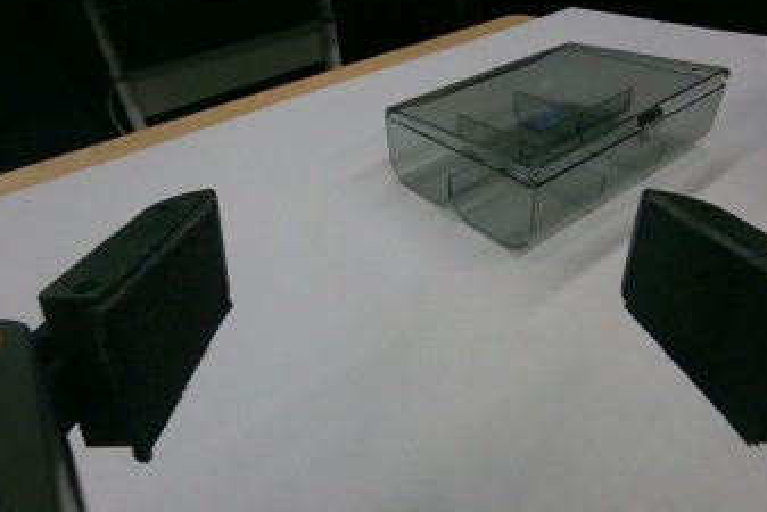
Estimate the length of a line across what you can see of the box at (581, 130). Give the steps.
True span ≈ 20.7 cm
Edges: (418, 190), (724, 79)
Span in pixels = √((724 - 418)² + (190 - 79)²) = 326 px
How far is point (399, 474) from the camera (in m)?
0.175
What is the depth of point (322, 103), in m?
0.469
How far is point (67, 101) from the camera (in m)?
1.538
